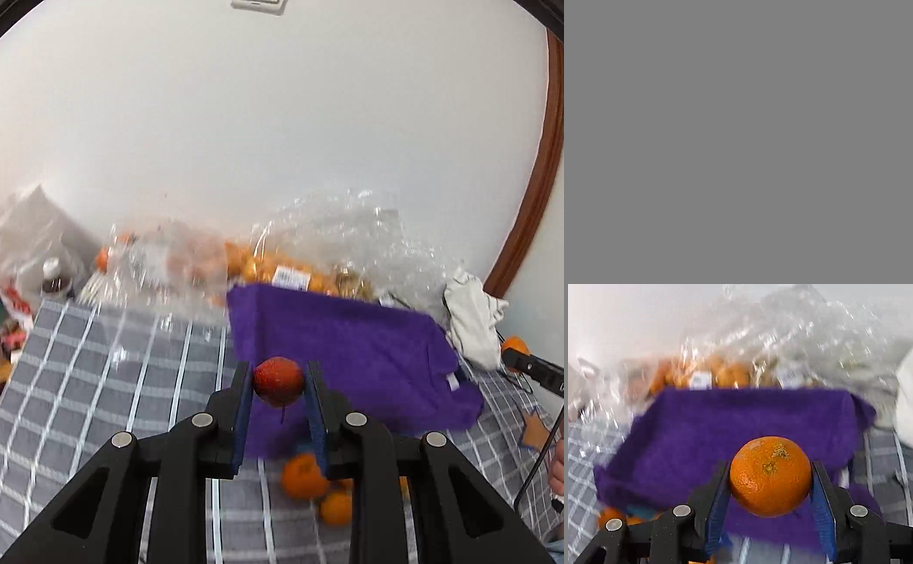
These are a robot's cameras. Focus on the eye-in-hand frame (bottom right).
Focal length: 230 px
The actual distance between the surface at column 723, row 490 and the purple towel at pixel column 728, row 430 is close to 25 cm.
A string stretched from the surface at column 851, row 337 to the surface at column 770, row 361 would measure 15 cm.
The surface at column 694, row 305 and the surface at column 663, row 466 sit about 33 cm from each other.
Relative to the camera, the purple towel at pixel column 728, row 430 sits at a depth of 34 cm.
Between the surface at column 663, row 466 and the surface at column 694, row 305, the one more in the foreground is the surface at column 663, row 466.
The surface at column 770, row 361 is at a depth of 39 cm.
